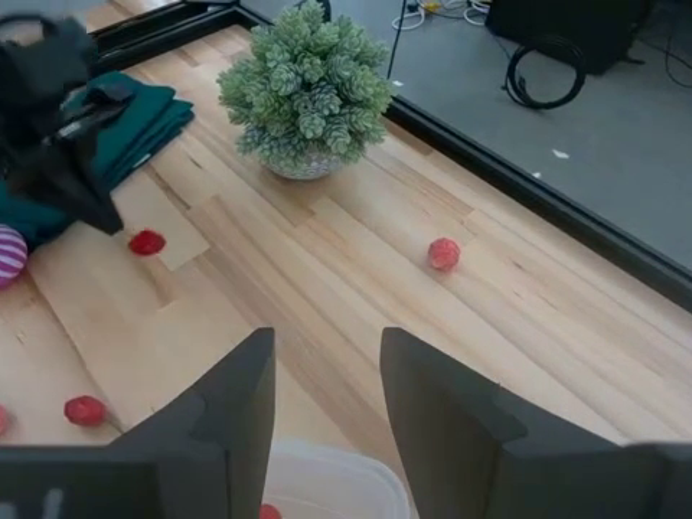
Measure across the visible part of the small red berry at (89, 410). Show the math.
Physical size ≈ 2.6 cm
Opposite edges: (64, 410), (105, 410)
Apparent size = 105 − 64 = 41 px
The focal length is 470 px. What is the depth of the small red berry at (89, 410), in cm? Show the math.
Distance from the camera = focal length × physical size ÷ apparent size = 470 × 2.6 ÷ 41 = 29.8 cm
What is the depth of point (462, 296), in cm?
38.5
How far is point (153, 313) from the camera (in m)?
0.376
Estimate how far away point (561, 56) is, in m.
2.024
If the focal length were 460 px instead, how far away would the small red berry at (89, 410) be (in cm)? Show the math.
Distance from the camera = focal length × physical size ÷ apparent size = 460 × 2.6 ÷ 41 = 29.2 cm
